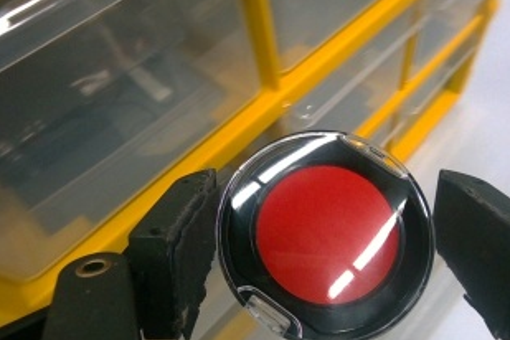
Input: Across, is the red disc bigger than 2 inches?
[A] No [B] Yes
Output: A
Input: Estimate how far from the lens the red disc is.
[A] 2 inches [B] 3 inches
Output: B
